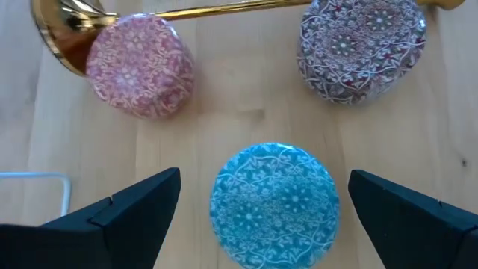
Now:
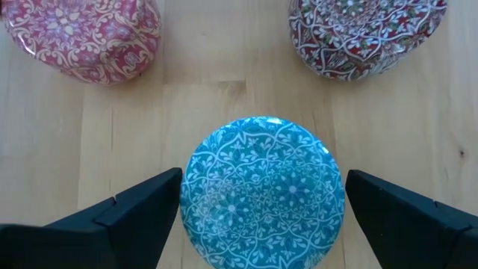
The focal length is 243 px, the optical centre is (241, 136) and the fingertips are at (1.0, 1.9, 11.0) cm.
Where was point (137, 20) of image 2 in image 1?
[178, 71]
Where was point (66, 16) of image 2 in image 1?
[129, 72]
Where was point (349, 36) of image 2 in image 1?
[344, 72]
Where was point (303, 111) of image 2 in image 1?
[314, 131]
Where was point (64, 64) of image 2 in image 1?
[128, 107]
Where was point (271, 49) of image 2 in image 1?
[285, 82]
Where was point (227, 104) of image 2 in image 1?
[250, 129]
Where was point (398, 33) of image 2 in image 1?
[384, 67]
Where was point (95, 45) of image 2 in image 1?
[150, 92]
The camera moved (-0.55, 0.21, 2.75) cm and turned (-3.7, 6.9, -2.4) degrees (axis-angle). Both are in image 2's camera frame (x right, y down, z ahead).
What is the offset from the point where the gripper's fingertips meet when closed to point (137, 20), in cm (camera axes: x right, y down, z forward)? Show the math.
In image 1: (178, 71)
Lens distortion: small, but there's too little parallax to triangulate reliably
Estimated depth: about 10.6 cm
Right of the camera = (x - centre x) * depth / focal length = (137 - 241) * 10.6 / 243 = -4.5 cm
Down from the camera = (y - centre y) * depth / focal length = (20 - 136) * 10.6 / 243 = -5.1 cm
Offset = (right, down, depth) - fingertips = (-4.5, -5.1, 10.6) - (1.0, 1.9, 11.0) = (-5.5, -7.0, -0.4) cm
If I closed now, would that point be between the fingertips? no
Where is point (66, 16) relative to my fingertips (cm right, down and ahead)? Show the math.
In image 1: (129, 72)
Lens distortion: small
Without the rotation = (129, 72) rotated by (3.7, -6.9, 2.4) degrees = (92, 44)
Parallax in y = 44 - 16 = 28 px
Pixels from centre = 44 - 136 = -92 px
Depth = (focal length * move down - pixels from centre * move ahead) / parallax = (243 * 0.21 - (-92) * 2.75) / 28 = (51.03 - (-253)) / 28 = 304.03 / 28 = 10.9 cm
Right of the camera: about -8.0 cm
Down from the camera: about -5.5 cm
Offset = (right, down, depth) - fingertips = (-8.0, -5.5, 10.9) - (1.0, 1.9, 11.0) = (-9.0, -7.4, -0.1) cm
If I closed now, would that point be between the fingertips? no
